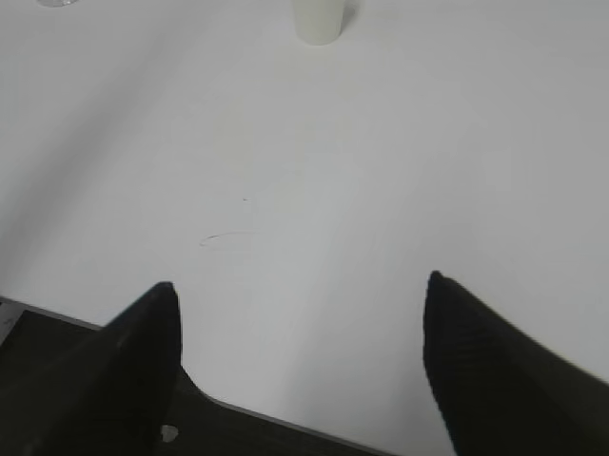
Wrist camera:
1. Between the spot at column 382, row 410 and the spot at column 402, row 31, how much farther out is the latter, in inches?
9.6 inches.
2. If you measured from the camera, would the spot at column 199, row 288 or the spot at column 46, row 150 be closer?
The spot at column 199, row 288.
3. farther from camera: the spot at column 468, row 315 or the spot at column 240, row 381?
The spot at column 240, row 381.
